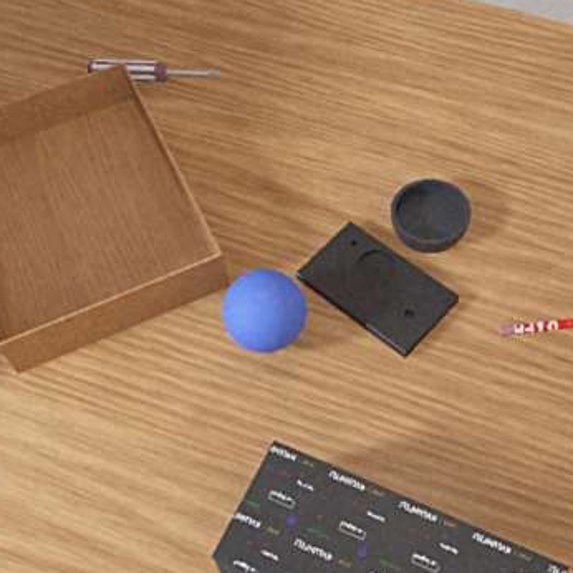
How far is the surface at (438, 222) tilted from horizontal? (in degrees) 0
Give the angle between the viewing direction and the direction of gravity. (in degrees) 33
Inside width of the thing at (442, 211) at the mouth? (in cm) 6.1
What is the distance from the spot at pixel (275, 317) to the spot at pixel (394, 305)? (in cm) 11.1
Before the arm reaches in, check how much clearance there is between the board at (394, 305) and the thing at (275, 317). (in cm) 2.5
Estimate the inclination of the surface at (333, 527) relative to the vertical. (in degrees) 90
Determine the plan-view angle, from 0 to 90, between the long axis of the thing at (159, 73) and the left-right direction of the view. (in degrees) 6
